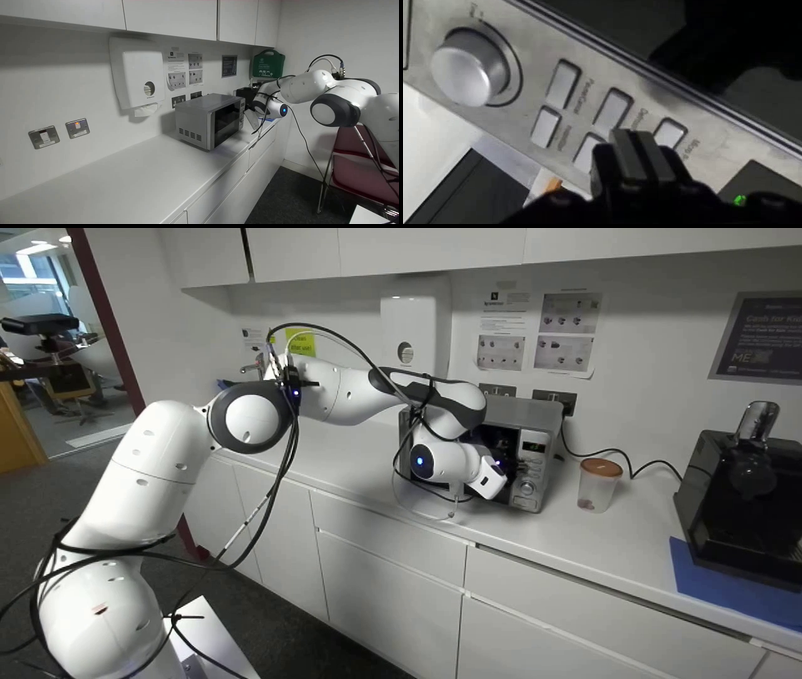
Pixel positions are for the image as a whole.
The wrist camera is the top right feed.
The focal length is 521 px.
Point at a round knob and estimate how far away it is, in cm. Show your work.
Location: (470, 68)
Endpoints: (442, 43), (498, 94)
Size in the image = √((498 − 442)² + (94 − 43)²) = 76 px
Real size ≈ 2.9 cm
Depth = focal length × real size / size in the image = 521 × 2.9 / 76 = 19.9 cm
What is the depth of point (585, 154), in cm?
21.8
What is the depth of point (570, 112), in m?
0.21
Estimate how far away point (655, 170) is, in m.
0.14
